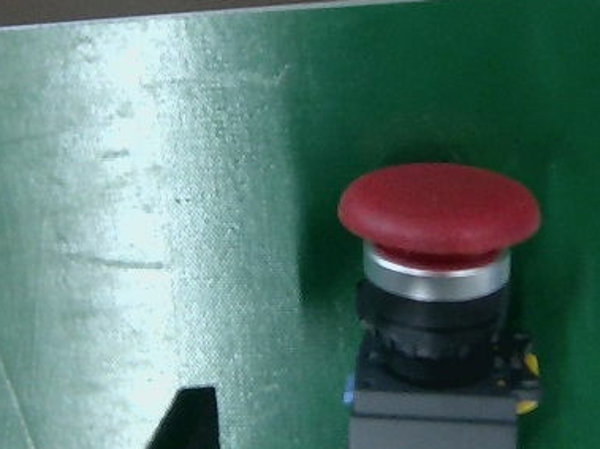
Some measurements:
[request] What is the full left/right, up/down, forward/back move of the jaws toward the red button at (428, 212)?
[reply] 0.1 cm to the left, 4.4 cm up, 0.8 cm back.
